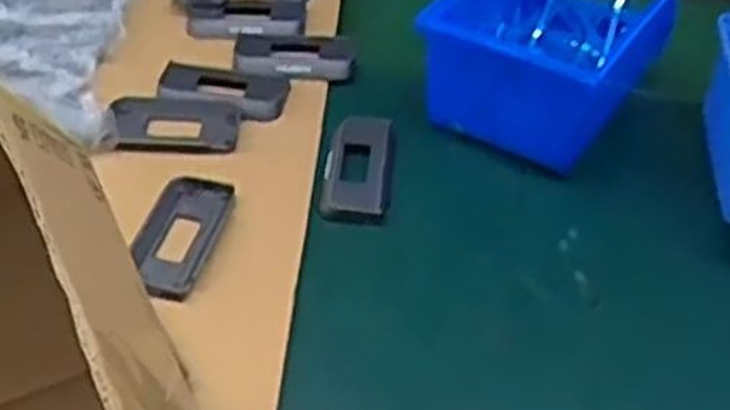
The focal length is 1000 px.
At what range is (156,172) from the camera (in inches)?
21.46

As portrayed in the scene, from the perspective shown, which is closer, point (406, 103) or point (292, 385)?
point (292, 385)

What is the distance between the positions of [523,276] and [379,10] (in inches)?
9.96

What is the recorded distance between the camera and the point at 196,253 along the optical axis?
0.500 meters

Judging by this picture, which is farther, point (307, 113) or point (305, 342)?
point (307, 113)

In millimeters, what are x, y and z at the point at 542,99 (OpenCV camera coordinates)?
(91, -55, 516)

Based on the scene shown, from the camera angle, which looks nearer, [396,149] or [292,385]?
[292,385]

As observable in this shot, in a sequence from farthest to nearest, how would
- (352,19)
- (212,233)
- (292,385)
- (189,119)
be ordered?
(352,19) → (189,119) → (212,233) → (292,385)

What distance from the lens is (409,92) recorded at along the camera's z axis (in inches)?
23.55

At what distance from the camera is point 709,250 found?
51.3 cm

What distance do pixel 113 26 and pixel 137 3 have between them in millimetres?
31

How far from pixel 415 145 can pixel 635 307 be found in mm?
151

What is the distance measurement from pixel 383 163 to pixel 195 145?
4.15 inches

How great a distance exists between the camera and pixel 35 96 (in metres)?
0.564

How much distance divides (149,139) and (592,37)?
0.276m

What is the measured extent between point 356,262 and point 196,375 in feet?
0.336

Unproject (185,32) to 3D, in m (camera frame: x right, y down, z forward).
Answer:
(-0.115, -0.110, 0.634)

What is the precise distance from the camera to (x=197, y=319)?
47.5 centimetres

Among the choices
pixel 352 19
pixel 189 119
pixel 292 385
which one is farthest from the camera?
pixel 352 19

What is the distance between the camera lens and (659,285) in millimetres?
502

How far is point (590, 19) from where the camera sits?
2.039 feet

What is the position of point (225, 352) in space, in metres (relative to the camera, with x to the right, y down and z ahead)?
(-0.064, 0.067, 0.459)

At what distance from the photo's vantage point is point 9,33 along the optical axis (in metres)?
0.613
